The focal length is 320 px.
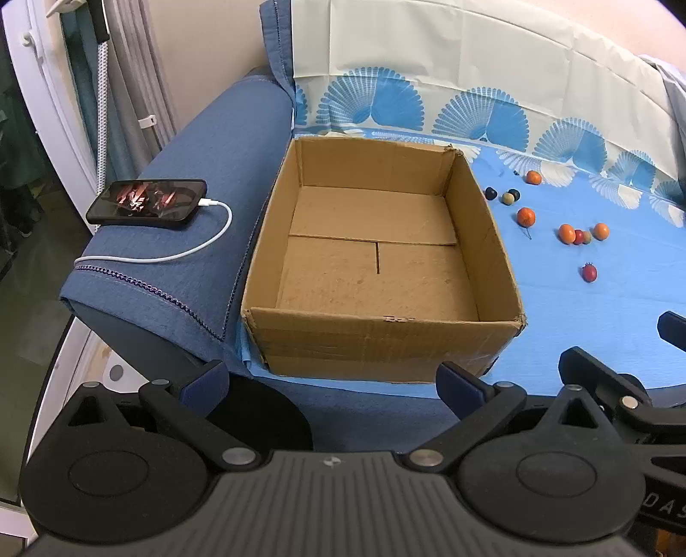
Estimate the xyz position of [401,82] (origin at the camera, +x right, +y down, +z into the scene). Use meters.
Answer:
(0.157, -0.482, 0.628)

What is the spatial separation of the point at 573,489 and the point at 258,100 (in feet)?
2.348

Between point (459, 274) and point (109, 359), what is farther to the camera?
point (109, 359)

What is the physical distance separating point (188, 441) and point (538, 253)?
605 mm

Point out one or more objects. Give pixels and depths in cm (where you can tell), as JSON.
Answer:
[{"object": "phone", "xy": [148, 202], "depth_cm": 32.4}, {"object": "white charging cable", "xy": [188, 252]}]

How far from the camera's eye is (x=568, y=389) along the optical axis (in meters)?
0.080

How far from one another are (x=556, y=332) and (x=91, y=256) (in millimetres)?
634

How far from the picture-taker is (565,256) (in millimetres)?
493

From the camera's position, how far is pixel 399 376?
0.362m

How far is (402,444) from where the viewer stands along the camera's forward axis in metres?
0.372

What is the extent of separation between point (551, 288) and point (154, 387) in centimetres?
56.2

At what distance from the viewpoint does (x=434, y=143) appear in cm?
68.0

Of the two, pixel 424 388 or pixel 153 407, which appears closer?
pixel 153 407

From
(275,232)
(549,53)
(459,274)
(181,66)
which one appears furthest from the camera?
(181,66)

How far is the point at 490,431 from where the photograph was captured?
6.7 cm

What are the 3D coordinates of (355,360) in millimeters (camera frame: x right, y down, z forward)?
(22, 80, 338)

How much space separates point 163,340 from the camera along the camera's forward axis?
0.902 feet

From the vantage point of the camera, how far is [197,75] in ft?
2.617
